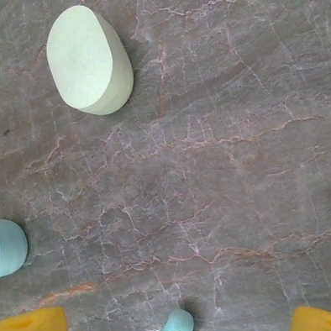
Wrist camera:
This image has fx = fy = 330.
From the end effector fingertips to the pale mint oval case at [89, 59] it is 140mm.
